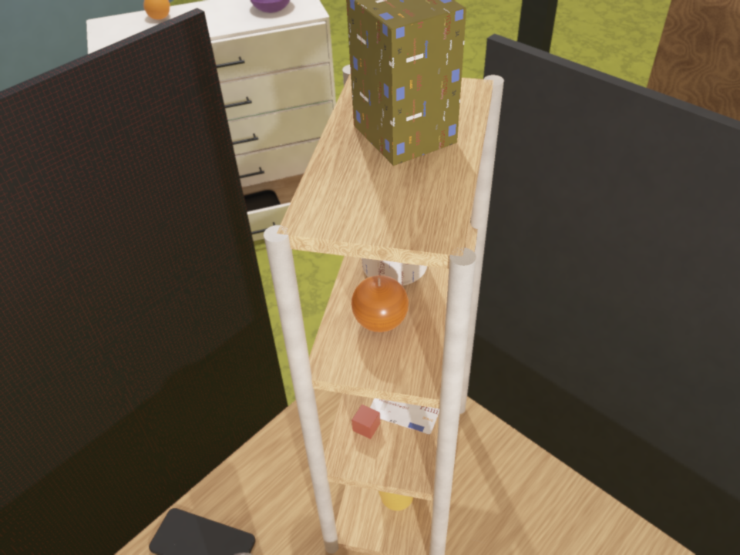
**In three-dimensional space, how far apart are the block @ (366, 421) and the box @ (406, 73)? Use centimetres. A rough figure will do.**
About 46 cm.

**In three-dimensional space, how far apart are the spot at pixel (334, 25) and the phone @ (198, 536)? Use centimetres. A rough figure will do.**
About 321 cm.

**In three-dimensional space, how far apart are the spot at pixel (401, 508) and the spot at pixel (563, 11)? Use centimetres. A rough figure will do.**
About 341 cm.

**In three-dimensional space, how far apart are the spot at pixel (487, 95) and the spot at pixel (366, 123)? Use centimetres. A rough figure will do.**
About 14 cm.

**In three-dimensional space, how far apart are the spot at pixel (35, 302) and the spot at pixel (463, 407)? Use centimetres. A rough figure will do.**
About 72 cm.

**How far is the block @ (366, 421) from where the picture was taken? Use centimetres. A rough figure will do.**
About 85 cm.

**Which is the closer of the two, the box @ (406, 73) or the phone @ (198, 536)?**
The box.

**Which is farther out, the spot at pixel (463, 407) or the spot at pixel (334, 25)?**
The spot at pixel (334, 25).

